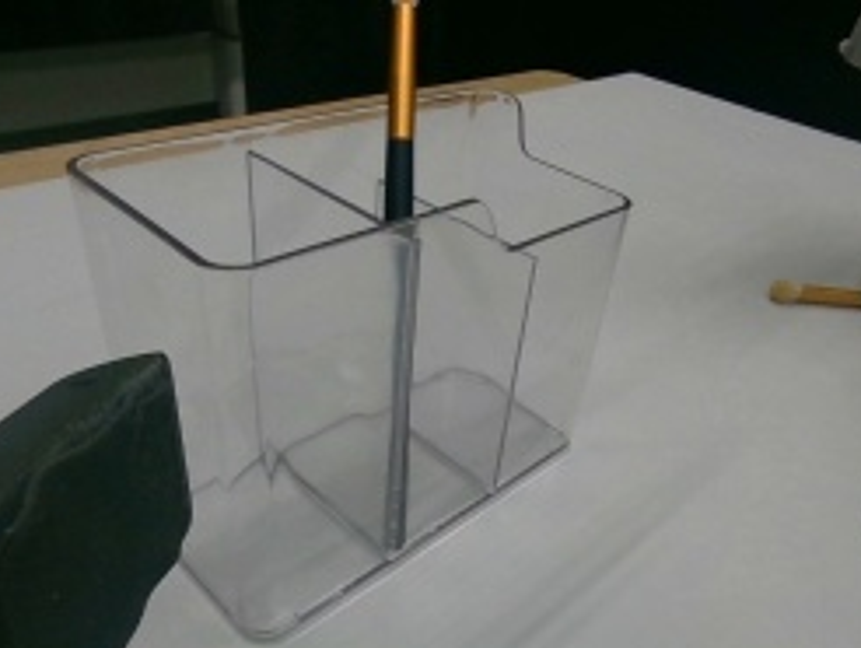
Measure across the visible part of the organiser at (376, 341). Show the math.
Real size ≈ 11.9 cm
Edges: (332, 112), (426, 544)
Size in pixels = √((426 - 332)² + (544 - 112)²) = 442 px
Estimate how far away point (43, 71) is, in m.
1.501
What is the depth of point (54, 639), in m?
0.067
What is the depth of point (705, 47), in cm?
109.8
